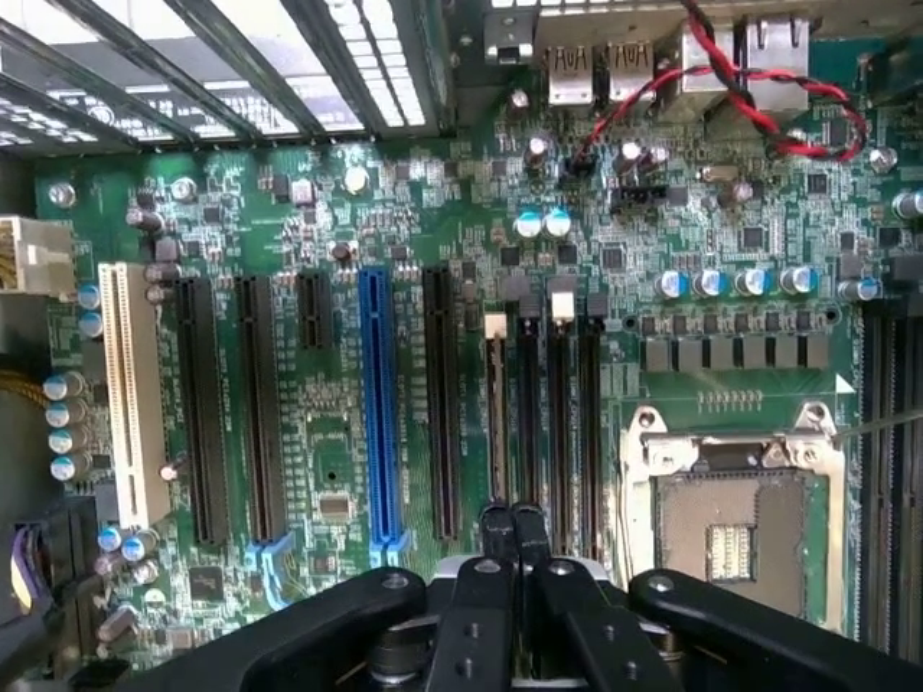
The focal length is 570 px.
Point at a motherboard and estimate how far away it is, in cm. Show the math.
Location: (325, 349)
Opposite edges: (57, 373), (865, 337)
Span in pixels = sqrt((865 - 57)**2 + (373 - 337)**2) = 809 px
Real span ~ 27.4 cm
Depth = focal length * real span / span in pixels = 570 * 27.4 / 809 = 19.3 cm
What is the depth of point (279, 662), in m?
0.080
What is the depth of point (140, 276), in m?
0.181
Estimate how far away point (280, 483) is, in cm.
19.4
